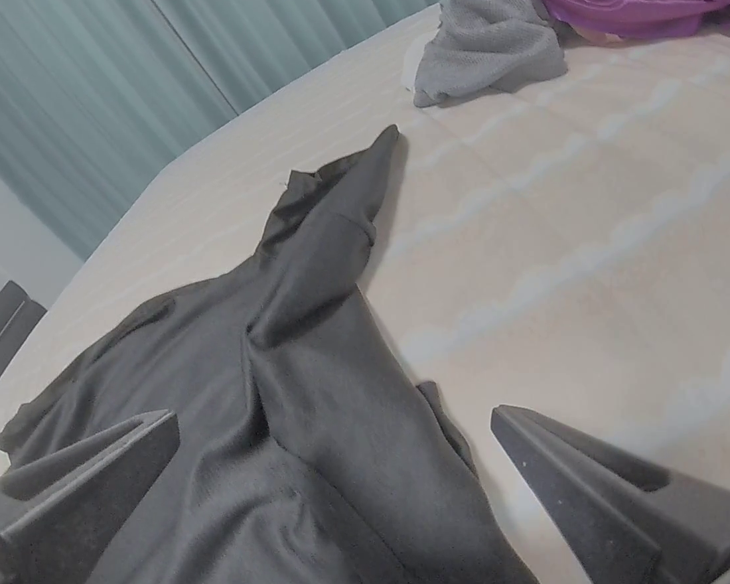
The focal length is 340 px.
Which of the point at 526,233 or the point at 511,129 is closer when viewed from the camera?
the point at 526,233

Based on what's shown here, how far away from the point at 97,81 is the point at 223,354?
1.880m

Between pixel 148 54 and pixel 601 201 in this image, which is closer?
pixel 601 201

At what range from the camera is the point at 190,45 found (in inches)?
45.48

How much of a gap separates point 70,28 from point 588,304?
208.6cm

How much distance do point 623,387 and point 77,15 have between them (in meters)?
2.076

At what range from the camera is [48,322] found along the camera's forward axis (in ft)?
1.914

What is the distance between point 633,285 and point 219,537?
201 mm

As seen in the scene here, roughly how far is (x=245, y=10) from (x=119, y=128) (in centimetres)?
91.2

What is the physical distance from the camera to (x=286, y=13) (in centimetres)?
111.7

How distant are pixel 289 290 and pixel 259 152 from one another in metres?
0.458

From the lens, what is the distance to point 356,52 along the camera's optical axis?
2.831ft

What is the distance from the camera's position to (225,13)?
1.083 meters

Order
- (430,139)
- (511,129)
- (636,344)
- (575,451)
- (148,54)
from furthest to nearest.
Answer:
(148,54) → (430,139) → (511,129) → (636,344) → (575,451)

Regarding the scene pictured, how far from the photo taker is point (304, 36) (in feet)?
3.933

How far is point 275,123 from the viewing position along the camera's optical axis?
64.6cm

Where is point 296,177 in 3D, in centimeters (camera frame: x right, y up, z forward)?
(-5.7, 9.5, 27.2)

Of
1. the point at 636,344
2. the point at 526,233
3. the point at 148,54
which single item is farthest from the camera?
the point at 148,54

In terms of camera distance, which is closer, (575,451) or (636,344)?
(575,451)

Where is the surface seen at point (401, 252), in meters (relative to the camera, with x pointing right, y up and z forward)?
(0.022, 0.024, 0.210)

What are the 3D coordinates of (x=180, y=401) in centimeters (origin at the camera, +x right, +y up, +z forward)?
(-11.9, -7.5, 20.5)

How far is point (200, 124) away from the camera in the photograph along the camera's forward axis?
143.2 cm

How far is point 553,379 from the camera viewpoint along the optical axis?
0.124 meters
